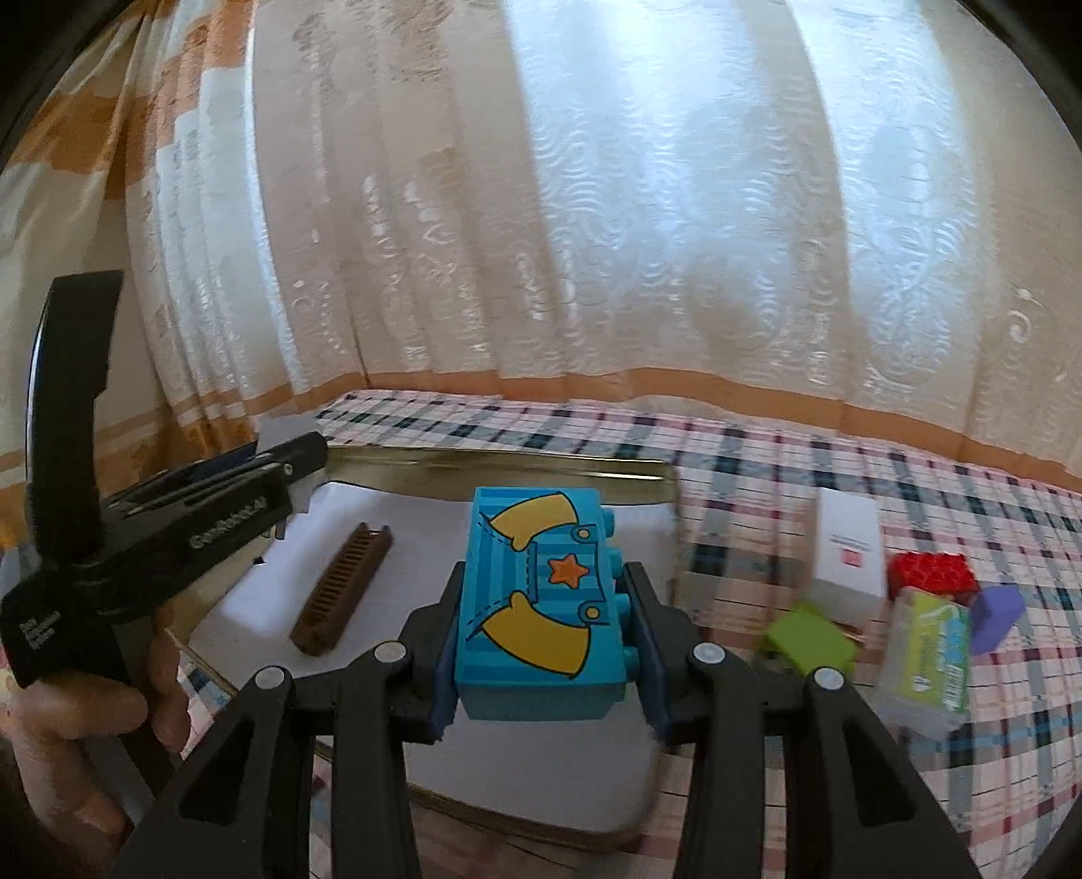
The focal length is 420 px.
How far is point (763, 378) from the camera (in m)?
0.343
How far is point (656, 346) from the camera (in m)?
0.388
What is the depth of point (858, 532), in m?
0.171
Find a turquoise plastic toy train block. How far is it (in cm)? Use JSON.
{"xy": [542, 612], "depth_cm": 9.4}
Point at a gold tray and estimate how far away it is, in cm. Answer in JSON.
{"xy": [441, 474], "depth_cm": 28.8}
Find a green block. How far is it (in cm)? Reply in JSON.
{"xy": [802, 636], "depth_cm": 14.4}
